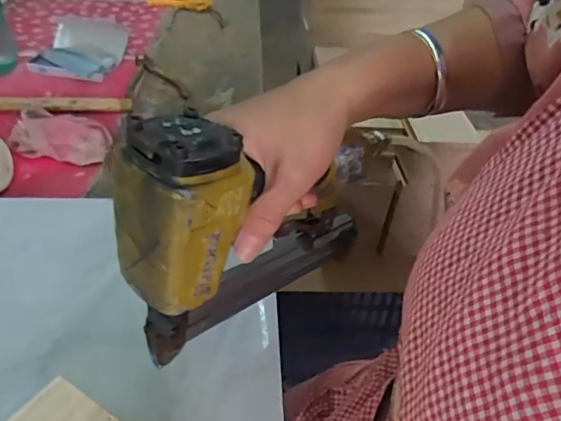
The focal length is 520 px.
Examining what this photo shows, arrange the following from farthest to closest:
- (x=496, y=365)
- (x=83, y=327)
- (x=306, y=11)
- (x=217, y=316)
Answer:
(x=306, y=11)
(x=83, y=327)
(x=217, y=316)
(x=496, y=365)

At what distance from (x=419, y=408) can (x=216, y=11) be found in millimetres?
991

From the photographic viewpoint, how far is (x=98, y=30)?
2.945 feet

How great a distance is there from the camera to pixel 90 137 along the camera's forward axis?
649 millimetres

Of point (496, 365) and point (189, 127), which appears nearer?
point (496, 365)

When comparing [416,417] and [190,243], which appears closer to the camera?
[416,417]

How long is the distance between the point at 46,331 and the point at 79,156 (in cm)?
26.8

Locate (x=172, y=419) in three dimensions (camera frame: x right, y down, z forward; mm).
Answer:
(-81, 158, 393)

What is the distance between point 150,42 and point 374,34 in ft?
1.329

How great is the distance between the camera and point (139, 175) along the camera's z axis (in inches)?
10.12

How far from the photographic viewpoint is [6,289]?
0.471 metres

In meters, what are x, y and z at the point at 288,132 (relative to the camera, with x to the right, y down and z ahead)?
(0.005, -0.045, 0.300)

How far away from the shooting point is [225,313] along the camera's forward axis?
0.364m

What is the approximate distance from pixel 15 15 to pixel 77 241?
712 mm

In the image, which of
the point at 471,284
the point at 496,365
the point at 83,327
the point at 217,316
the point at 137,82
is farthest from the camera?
the point at 137,82

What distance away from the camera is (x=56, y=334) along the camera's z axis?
0.441 meters

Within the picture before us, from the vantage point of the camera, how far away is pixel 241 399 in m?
0.404

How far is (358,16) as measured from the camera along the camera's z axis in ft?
3.056

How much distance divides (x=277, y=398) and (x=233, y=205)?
194 mm

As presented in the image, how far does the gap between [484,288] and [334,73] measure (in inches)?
6.81

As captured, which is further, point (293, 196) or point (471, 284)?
point (293, 196)

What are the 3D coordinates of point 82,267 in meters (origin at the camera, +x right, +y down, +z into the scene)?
(-0.185, 0.054, 0.489)

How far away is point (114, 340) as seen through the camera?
1.468 feet
